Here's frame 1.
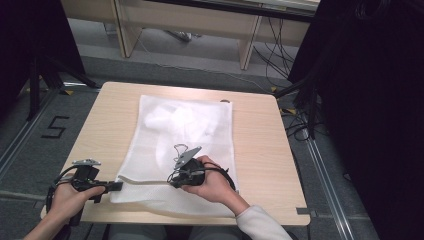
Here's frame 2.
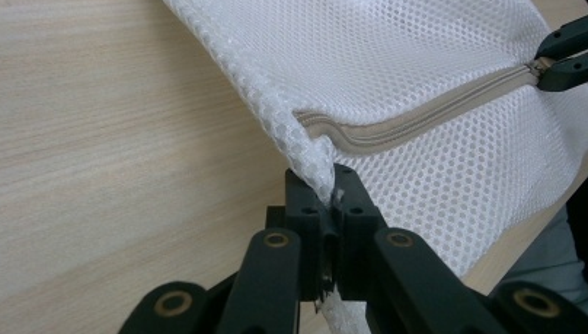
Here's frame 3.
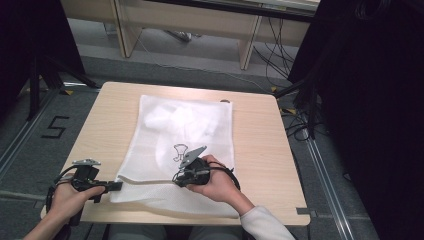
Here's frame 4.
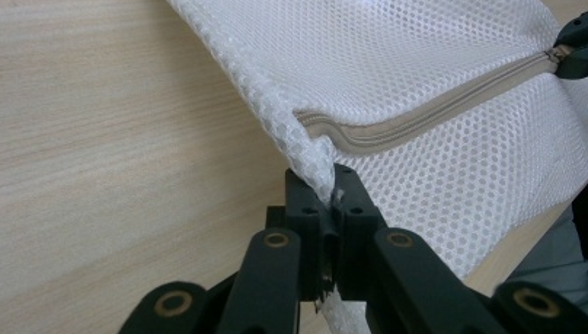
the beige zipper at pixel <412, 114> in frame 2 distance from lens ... 14.6 centimeters
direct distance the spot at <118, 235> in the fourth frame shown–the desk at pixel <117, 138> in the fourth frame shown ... 3.6 centimeters
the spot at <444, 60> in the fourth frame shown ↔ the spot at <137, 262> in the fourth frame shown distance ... 17.6 centimeters
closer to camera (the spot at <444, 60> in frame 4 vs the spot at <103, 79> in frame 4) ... the spot at <103, 79> in frame 4
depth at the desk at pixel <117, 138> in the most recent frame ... 12.0 centimeters
